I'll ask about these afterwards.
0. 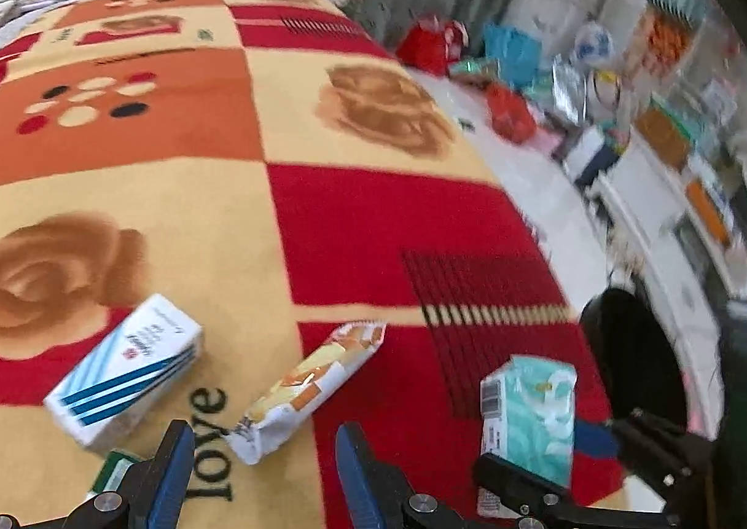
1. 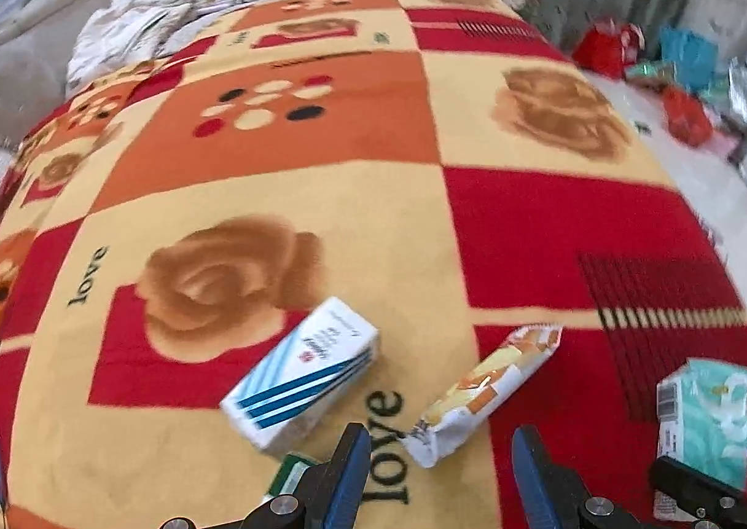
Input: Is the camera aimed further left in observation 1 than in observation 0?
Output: yes
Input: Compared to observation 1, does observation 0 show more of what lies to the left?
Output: no
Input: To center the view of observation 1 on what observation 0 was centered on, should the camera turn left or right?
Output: right
